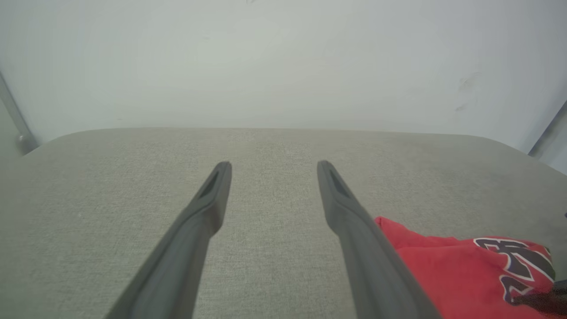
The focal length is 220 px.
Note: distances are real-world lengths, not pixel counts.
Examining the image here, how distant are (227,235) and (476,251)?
9.74 inches

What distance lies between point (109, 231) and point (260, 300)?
173 millimetres

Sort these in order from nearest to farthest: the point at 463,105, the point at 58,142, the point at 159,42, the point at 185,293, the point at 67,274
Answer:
the point at 185,293 → the point at 67,274 → the point at 58,142 → the point at 159,42 → the point at 463,105

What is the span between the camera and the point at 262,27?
0.555m

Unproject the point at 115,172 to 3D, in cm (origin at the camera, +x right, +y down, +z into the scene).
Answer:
(-23.8, 2.8, 30.4)

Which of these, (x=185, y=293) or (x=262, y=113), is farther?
(x=262, y=113)

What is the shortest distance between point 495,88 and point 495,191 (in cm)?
64.5

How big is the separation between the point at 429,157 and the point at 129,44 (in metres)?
0.736

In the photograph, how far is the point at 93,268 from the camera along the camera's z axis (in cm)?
18.9

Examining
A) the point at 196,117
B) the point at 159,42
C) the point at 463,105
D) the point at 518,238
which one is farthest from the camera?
the point at 463,105

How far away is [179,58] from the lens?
56.7 centimetres

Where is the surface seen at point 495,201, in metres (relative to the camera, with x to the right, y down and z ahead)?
(0.320, 0.073, 0.315)

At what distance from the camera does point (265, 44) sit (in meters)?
0.576

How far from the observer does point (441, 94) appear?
723mm

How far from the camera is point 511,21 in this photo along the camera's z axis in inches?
24.70

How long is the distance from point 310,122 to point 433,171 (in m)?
0.401

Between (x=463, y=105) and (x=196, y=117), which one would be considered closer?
(x=196, y=117)

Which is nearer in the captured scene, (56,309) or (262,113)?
(56,309)

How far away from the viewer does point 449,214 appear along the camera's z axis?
0.282 metres

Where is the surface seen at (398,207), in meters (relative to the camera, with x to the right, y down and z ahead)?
(0.154, 0.072, 0.287)

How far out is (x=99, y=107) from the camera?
606 millimetres

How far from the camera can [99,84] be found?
22.59 inches

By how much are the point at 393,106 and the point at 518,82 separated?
0.495 meters
